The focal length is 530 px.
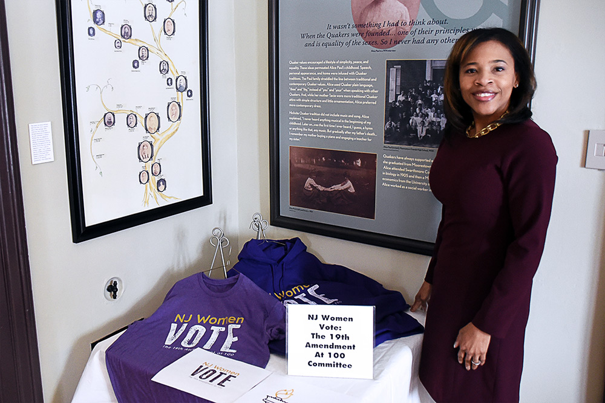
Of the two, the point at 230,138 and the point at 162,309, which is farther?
the point at 230,138

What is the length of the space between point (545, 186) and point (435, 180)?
31cm

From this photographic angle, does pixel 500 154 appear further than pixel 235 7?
No

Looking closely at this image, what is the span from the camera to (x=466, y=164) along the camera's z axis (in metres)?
1.30

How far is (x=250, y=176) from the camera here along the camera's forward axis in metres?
2.14

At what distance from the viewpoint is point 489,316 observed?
1240 millimetres

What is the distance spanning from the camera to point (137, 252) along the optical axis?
180cm

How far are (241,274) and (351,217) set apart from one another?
0.46 metres

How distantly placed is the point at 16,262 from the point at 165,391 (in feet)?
1.73

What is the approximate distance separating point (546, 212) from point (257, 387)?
0.79m

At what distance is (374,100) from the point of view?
1.75 m

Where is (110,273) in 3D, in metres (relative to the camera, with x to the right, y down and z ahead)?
(-0.62, 0.23, 1.71)

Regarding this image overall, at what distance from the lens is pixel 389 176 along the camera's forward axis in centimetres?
177

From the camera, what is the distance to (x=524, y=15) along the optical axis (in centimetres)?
146

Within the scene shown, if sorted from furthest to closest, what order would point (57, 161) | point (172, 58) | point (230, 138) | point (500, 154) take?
point (230, 138) > point (172, 58) > point (57, 161) > point (500, 154)

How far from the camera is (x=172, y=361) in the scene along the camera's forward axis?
4.63ft

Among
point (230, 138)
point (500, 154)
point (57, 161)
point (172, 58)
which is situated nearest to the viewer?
point (500, 154)

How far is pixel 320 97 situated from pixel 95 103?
0.74 m

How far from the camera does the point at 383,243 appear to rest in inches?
71.7

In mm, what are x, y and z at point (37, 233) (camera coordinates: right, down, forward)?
(-733, 89, 1469)

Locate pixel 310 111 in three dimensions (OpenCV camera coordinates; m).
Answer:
(0.03, -0.32, 1.90)

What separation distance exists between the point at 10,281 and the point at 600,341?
164cm
